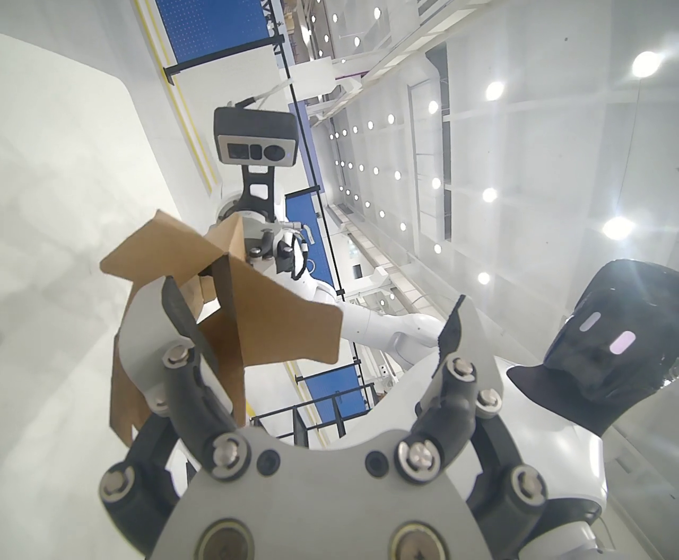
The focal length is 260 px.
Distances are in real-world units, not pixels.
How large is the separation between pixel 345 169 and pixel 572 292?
5.66m

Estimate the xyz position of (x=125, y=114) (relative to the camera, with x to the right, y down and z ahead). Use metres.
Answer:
(-0.398, -0.340, 0.476)

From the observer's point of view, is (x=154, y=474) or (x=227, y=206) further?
(x=227, y=206)

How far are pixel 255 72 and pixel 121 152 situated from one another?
8.578ft

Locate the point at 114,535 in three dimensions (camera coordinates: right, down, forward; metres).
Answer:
(-0.234, 0.281, 0.248)

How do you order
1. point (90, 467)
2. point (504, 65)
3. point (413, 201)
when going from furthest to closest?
point (413, 201), point (504, 65), point (90, 467)

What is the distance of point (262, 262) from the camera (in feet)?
0.67

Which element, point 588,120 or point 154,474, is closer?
point 154,474

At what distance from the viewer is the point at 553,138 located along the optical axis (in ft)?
8.92

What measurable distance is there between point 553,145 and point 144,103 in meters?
4.12

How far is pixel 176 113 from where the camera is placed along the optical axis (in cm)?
235.5

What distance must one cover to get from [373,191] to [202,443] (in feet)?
24.57

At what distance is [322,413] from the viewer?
11.301 ft

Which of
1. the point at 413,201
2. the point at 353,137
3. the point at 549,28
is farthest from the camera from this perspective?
the point at 353,137

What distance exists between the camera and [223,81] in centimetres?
234.1

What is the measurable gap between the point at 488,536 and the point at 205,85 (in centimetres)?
325.8

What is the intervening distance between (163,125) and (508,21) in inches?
158.49

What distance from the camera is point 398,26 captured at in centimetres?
376.0

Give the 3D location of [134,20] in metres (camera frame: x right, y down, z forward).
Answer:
(-1.552, -2.157, 1.821)

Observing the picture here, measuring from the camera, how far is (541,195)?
307.1 centimetres

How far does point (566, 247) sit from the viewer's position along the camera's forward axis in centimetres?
296.2

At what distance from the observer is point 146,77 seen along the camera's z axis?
6.167ft

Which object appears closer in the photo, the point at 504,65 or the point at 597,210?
the point at 597,210
